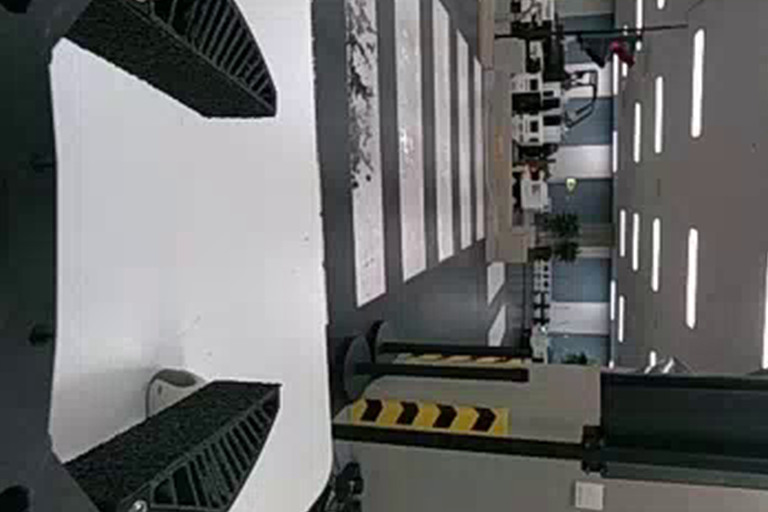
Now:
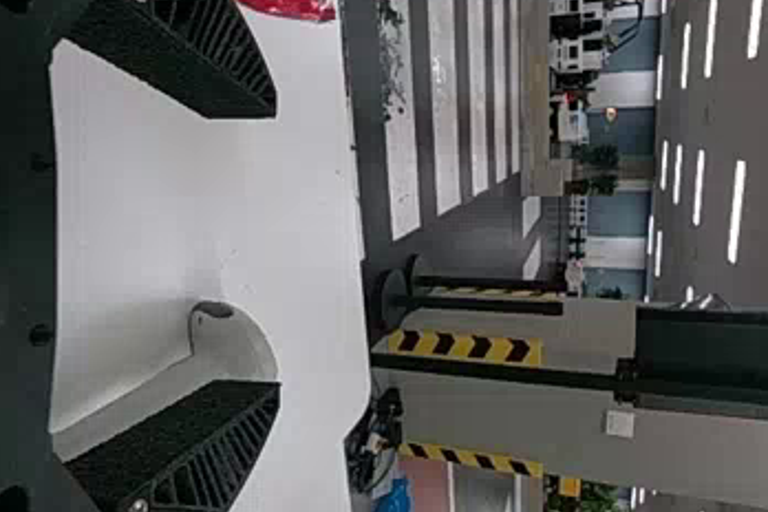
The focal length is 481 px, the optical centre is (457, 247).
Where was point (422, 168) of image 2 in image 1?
[388, 234]
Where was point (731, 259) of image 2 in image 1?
[690, 324]
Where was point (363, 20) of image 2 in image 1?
[334, 94]
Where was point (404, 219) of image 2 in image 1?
[370, 284]
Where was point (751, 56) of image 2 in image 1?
[695, 134]
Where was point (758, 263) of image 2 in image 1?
[715, 328]
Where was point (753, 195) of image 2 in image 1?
[706, 262]
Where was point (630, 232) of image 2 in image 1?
[593, 298]
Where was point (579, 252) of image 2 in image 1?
[543, 318]
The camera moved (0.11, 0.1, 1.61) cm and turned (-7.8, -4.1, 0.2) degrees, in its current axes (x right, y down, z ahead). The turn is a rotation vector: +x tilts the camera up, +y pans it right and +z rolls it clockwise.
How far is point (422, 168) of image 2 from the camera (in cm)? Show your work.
In image 1: (388, 234)
Lens distortion: small
Corrected for the turn = (388, 234) rotated by (7.8, 4.1, -0.2) degrees = (422, 168)
Disparity in x = 422 - 422 = 0 px, too small to triangulate
Depth ~ 291.6 cm
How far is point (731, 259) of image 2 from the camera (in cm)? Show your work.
In image 1: (690, 324)
Lens distortion: small
Corrected for the turn = (690, 324) rotated by (7.8, 4.1, -0.2) degrees = (731, 259)
Disparity in x = 731 - 731 = 0 px, too small to triangulate
Depth ~ 591.5 cm
